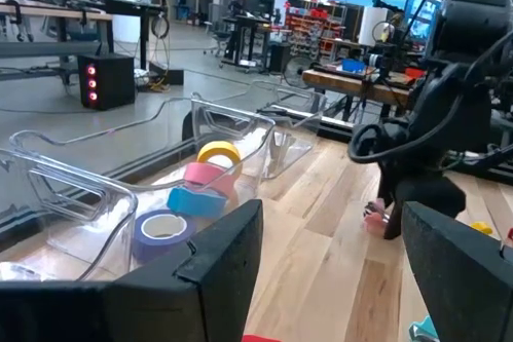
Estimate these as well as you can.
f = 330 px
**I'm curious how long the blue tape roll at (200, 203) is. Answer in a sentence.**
My estimate is 6.1 centimeters.

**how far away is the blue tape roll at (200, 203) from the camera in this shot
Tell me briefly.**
About 36.6 centimeters.

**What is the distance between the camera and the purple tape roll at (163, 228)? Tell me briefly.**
Roughly 33.4 centimeters from the viewpoint.

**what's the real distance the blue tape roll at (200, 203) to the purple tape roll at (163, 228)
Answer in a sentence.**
They're about 4.7 centimeters apart.

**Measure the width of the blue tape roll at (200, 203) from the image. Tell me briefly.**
Somewhere near 2.8 centimeters.

